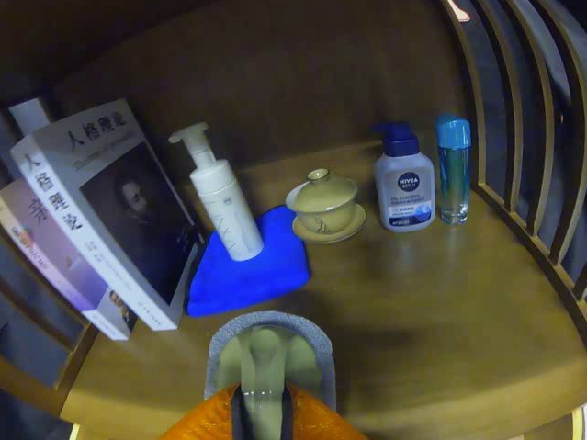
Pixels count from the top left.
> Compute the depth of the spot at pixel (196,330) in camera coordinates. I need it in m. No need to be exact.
Roughly 0.27 m.
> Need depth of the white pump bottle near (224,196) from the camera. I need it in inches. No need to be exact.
Roughly 11 in.
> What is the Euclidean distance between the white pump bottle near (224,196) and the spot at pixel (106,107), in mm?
Roughly 177 mm.
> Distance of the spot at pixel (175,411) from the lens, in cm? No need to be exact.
Roughly 19 cm.
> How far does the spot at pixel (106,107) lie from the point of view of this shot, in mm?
Roughly 255 mm.
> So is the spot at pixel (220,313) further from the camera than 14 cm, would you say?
Yes.
